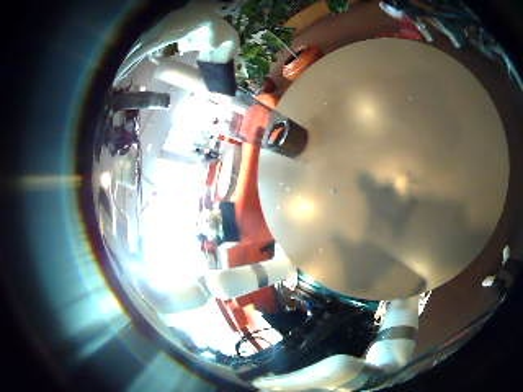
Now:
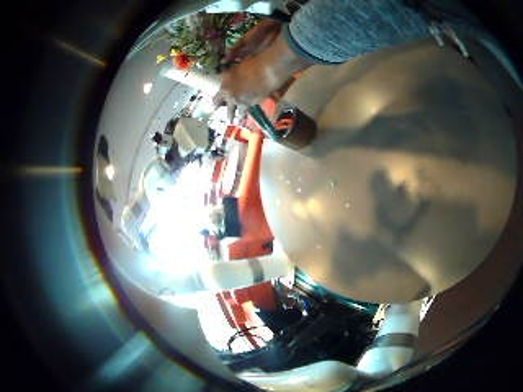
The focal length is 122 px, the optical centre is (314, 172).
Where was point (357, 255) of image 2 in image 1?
[355, 254]
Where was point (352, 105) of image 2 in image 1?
[344, 110]
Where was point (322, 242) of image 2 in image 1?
[323, 244]
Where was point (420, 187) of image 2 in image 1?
[410, 188]
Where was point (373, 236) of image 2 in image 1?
[369, 236]
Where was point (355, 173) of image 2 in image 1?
[349, 178]
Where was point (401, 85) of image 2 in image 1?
[392, 89]
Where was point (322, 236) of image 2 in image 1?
[322, 237]
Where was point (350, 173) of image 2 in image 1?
[345, 178]
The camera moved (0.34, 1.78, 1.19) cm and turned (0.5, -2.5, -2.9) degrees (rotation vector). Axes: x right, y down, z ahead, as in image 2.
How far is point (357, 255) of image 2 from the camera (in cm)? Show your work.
Match in image 1: (355, 254)
Lens distortion: too large to triangulate
Depth ≈ 21.3 cm
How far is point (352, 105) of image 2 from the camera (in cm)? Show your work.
Match in image 1: (344, 110)
Lens distortion: too large to triangulate
Depth ≈ 29.8 cm
